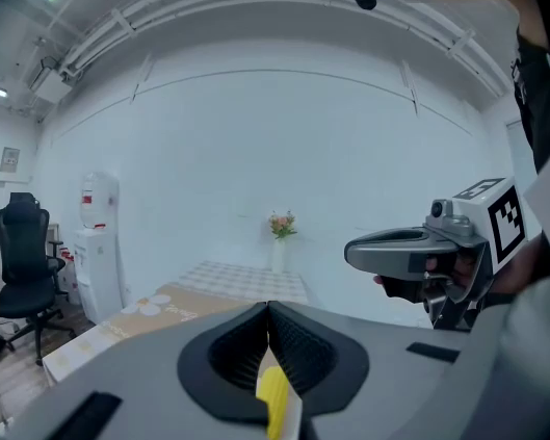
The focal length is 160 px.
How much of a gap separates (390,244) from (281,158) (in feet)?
2.977

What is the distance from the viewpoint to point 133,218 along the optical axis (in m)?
0.970

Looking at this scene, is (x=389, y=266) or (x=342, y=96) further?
(x=342, y=96)

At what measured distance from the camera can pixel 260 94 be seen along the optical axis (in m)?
0.937

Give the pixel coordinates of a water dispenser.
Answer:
(95, 244)

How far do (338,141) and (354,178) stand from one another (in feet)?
0.837

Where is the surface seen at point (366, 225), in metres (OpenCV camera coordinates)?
(0.585, 0.029, 0.937)

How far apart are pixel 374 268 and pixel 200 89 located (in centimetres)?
149.0

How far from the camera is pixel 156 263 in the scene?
96.9cm

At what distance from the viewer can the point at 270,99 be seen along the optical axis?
3.073 feet

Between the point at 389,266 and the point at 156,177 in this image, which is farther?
the point at 156,177

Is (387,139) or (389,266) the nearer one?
(389,266)

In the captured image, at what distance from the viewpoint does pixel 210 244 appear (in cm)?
95.9

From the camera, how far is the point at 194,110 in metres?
0.947

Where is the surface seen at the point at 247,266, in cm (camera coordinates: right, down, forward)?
(-16.7, 29.3, 94.2)

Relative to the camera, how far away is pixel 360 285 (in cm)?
93.2

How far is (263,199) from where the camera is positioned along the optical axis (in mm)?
950

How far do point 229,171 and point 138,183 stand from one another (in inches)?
30.50
